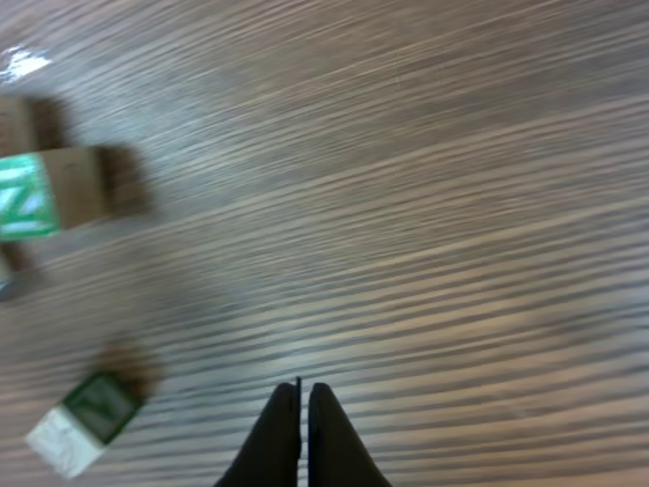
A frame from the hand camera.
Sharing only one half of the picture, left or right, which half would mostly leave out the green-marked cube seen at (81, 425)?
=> right
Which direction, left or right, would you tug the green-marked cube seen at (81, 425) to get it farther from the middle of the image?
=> left
